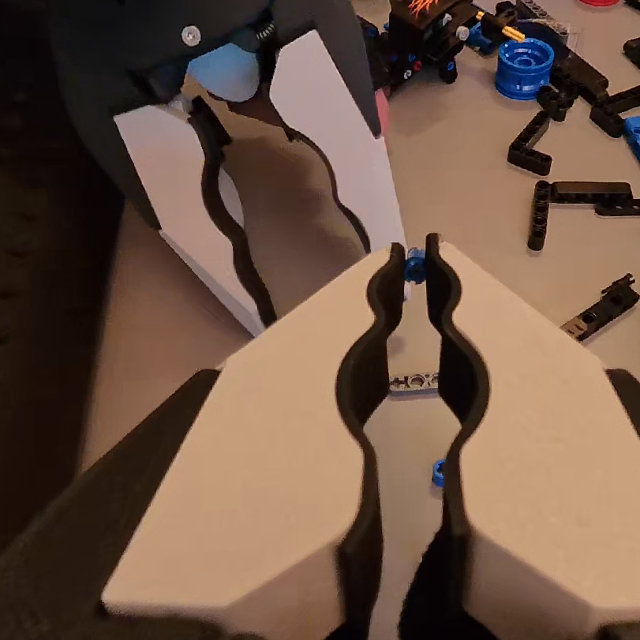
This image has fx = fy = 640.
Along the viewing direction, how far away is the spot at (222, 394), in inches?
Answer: 3.7 inches.
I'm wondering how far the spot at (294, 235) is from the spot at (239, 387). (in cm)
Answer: 21.1 centimetres.
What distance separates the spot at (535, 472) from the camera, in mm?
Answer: 75 millimetres.
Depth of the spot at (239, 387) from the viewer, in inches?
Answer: 3.7 inches.
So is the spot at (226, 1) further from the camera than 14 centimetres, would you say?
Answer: Yep.
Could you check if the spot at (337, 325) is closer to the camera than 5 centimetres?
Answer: Nope.
